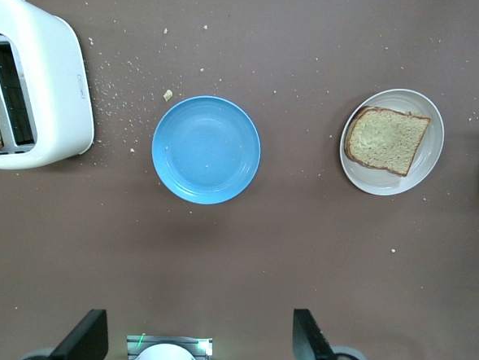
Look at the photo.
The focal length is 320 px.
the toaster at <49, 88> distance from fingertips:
39.4 cm.
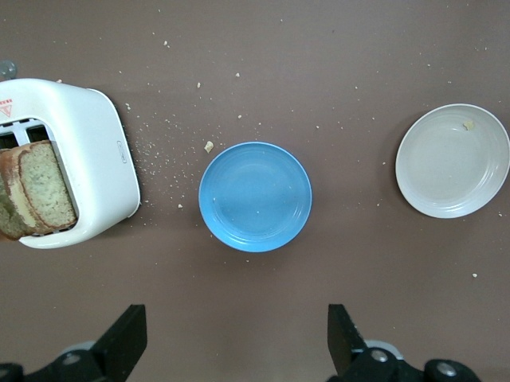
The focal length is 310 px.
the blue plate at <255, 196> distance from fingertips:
39.8 cm.
